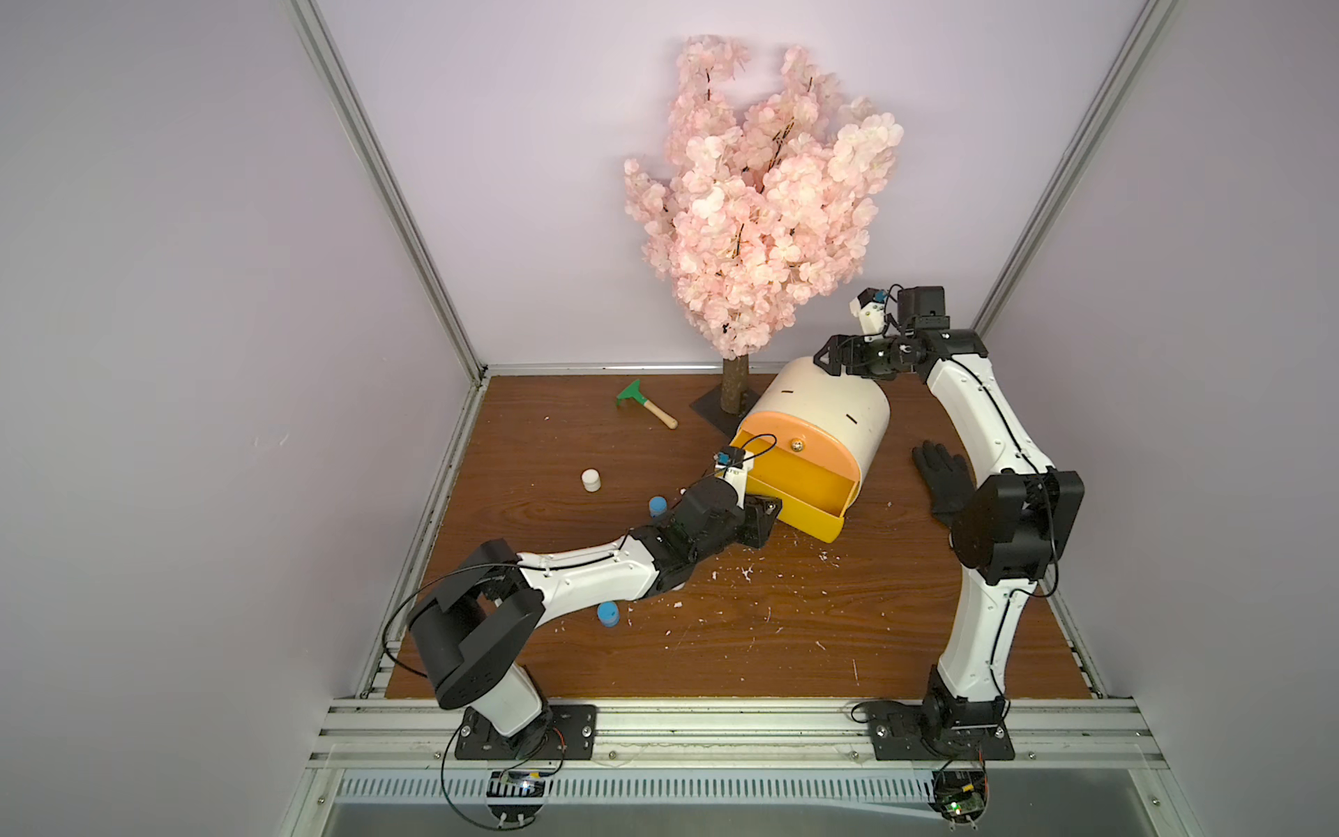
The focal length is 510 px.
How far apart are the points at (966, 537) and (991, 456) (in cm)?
9.5
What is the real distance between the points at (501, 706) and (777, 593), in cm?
48.2
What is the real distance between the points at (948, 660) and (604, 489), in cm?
64.1
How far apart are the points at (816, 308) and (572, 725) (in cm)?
75.8
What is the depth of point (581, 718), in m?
0.760
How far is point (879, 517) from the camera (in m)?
0.975
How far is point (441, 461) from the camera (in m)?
1.132
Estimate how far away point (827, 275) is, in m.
0.710
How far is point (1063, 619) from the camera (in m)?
0.899
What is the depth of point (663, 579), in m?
0.625
